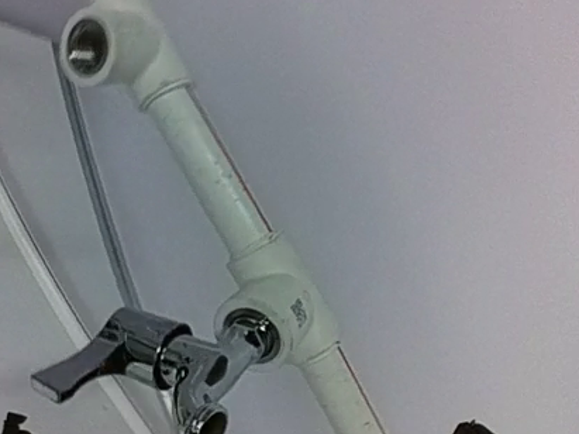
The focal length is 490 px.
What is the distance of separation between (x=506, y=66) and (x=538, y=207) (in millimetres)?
166

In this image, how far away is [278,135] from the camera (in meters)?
0.633

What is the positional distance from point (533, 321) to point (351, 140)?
1.002ft

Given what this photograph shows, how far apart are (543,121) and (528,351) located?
257 millimetres

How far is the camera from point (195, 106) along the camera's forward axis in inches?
9.06

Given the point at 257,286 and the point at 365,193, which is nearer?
the point at 257,286

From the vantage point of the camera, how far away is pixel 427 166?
1.810 ft

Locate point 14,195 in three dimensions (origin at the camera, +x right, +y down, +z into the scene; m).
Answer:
(-0.362, -0.029, 0.570)

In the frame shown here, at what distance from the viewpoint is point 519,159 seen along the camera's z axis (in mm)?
507

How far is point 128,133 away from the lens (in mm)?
739

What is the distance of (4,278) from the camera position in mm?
506

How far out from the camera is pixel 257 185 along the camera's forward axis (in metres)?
0.642

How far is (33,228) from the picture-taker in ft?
1.888

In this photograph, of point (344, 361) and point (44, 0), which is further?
point (44, 0)

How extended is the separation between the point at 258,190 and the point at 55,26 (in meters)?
0.508

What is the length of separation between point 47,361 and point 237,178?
42.1cm

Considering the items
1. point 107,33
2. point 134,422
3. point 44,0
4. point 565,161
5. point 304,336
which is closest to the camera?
point 107,33

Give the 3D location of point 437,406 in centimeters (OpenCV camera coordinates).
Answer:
(17.9, 22.4, 53.2)

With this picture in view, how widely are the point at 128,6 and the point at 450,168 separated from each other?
42.1 centimetres

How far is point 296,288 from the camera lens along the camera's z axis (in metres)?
0.227

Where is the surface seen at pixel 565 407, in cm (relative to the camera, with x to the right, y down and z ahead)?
(32.0, 21.5, 46.8)

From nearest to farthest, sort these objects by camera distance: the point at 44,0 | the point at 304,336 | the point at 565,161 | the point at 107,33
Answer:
the point at 107,33, the point at 304,336, the point at 565,161, the point at 44,0

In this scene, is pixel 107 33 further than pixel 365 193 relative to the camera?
No
